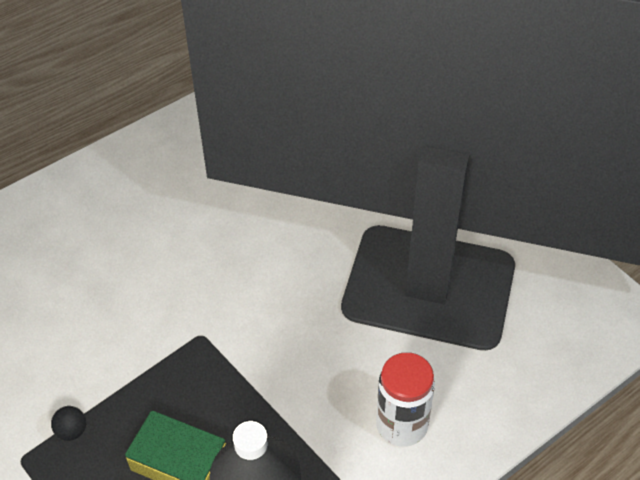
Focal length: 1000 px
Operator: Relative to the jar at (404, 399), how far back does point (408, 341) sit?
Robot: Looks like 0.19 m.
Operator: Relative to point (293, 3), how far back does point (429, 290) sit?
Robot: Looks like 0.28 m.
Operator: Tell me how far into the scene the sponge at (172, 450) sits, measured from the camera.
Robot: Close to 1.20 m.
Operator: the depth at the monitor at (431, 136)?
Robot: Maybe 1.16 m.
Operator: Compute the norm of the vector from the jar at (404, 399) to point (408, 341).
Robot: About 0.19 m, straight-line.
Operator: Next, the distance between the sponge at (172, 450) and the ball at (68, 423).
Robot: It's about 0.14 m.
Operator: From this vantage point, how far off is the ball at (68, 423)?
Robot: It's about 1.22 m away.
